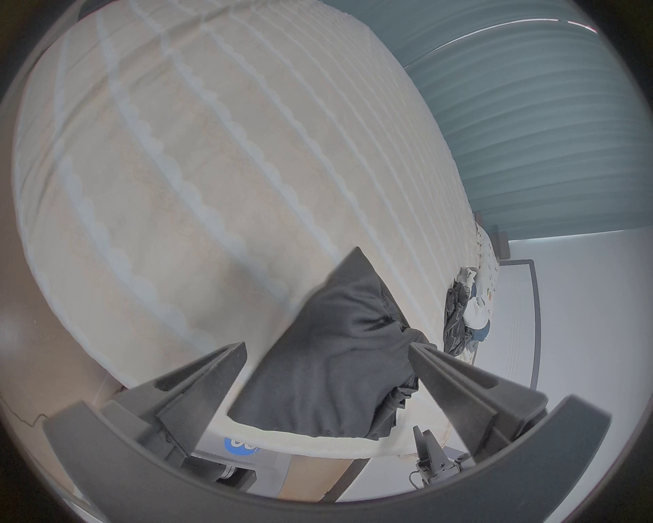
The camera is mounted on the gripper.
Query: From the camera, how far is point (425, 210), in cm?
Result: approx. 40.0cm
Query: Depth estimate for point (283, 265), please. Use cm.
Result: approx. 16.7cm
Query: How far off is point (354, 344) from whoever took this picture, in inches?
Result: approx. 7.3in
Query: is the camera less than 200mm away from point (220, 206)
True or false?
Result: true
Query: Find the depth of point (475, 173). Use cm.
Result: approx. 106.0cm
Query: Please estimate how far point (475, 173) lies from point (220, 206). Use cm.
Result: approx. 172.6cm
